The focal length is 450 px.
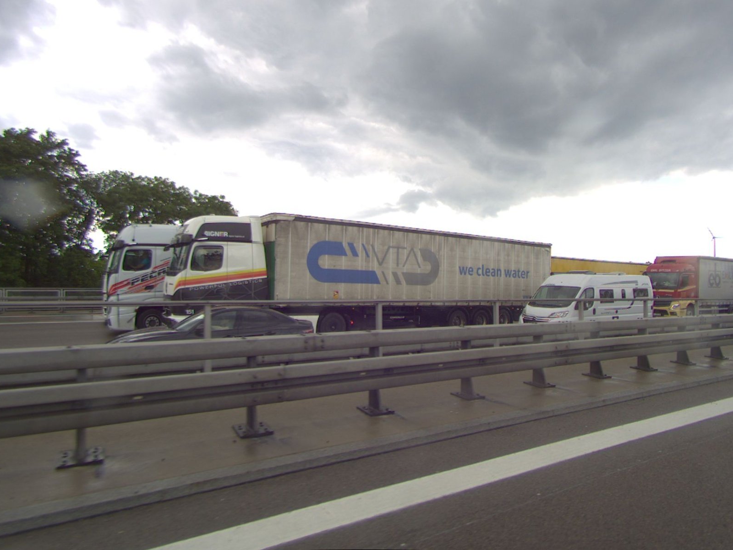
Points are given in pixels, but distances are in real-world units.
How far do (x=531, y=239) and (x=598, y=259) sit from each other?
1857 centimetres

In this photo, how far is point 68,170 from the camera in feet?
144

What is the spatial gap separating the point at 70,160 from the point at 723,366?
52.6 meters

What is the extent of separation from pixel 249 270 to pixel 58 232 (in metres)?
31.2

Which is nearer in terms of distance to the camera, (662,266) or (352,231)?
(352,231)

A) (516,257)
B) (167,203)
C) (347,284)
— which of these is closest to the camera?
(347,284)

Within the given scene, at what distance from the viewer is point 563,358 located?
598 cm

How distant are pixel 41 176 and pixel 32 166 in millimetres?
827

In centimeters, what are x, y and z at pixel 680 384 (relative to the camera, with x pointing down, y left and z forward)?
(148, -442, 634)

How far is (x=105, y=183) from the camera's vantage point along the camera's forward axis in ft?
157

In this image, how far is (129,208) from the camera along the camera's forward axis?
46030 millimetres

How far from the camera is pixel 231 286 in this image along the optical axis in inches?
532

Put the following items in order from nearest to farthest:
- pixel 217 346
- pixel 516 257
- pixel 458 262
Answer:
pixel 217 346, pixel 458 262, pixel 516 257

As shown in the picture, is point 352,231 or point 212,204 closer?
point 352,231

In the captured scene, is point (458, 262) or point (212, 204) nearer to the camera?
point (458, 262)

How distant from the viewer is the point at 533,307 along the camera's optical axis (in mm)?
16285

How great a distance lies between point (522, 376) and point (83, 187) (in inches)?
1848

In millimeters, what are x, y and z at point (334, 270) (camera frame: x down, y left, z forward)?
(-142, 1095, 15367)

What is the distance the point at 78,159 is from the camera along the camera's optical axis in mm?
45169

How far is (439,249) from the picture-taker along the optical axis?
17783 millimetres

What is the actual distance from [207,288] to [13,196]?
27773 millimetres

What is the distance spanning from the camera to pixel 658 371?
23.1ft

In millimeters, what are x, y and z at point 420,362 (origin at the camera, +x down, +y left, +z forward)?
(901, -577, 4815)
